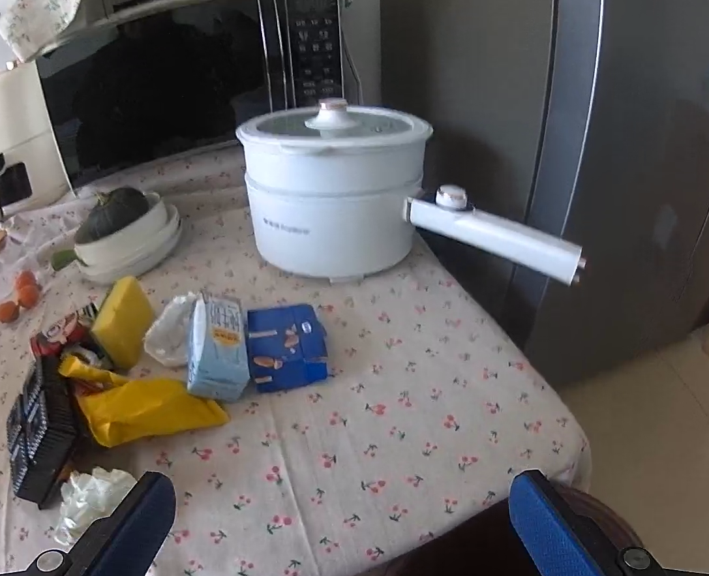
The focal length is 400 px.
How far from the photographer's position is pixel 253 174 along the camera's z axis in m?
0.45

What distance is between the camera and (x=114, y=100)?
18.34 inches

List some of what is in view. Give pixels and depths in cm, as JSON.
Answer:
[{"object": "cherry-print tabletop", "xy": [406, 423], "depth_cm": 32.2}]

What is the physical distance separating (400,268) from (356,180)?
14.9cm

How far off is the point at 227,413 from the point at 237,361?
0.155 ft

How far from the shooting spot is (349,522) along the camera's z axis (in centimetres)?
24.7

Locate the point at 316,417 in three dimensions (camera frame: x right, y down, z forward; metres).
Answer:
(-0.032, 0.109, 0.327)

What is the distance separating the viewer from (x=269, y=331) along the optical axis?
1.272 ft

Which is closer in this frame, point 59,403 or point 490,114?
point 59,403

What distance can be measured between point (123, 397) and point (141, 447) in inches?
1.95

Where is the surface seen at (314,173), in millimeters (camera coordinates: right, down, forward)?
(-40, -119, 402)

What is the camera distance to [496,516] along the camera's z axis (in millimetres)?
313

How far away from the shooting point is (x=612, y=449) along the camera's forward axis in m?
0.59

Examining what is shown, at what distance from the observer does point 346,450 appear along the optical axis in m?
0.30

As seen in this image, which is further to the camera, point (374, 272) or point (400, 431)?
point (374, 272)

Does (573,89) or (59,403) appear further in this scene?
(573,89)

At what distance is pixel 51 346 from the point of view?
324 millimetres

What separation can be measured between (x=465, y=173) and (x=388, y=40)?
0.39 m
